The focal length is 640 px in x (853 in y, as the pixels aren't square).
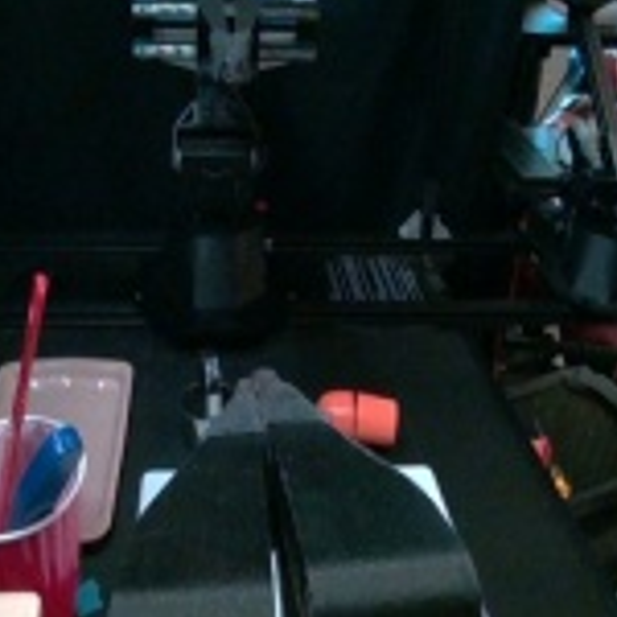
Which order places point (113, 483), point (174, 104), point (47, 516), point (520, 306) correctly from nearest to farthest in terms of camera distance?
1. point (47, 516)
2. point (113, 483)
3. point (520, 306)
4. point (174, 104)

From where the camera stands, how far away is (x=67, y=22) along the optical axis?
0.798 m

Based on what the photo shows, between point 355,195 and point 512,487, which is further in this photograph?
point 355,195

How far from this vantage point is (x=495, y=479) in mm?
572

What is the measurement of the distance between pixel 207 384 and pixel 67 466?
218 mm

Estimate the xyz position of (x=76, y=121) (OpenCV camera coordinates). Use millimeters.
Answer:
(-317, -191, 837)

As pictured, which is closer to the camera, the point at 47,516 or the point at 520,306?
the point at 47,516

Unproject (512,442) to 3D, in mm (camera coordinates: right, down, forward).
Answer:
(187, 93, 609)

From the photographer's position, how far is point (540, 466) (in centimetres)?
58.7

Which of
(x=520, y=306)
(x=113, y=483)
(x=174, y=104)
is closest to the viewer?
(x=113, y=483)

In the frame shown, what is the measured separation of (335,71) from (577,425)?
1.570ft

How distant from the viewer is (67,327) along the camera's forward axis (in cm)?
70.5

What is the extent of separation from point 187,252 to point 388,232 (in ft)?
1.094

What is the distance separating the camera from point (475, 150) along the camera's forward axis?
868 millimetres

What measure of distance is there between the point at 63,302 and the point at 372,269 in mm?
394

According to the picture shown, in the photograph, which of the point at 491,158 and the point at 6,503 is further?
the point at 491,158

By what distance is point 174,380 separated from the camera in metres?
0.645

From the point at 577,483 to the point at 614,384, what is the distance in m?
0.209

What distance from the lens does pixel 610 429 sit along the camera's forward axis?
0.882 metres

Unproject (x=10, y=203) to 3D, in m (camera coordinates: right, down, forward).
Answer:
(-0.423, -0.112, 0.861)

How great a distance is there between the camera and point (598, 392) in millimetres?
938

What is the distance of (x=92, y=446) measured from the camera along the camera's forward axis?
0.561 m

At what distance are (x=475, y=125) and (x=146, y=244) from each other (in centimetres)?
45.7
